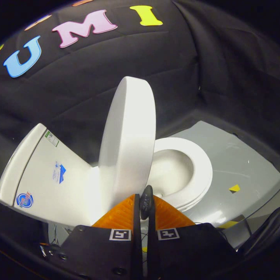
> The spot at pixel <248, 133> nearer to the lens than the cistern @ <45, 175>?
Nope
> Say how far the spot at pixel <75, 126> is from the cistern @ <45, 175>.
~23.5 in
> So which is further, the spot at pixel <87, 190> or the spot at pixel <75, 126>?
The spot at pixel <75, 126>
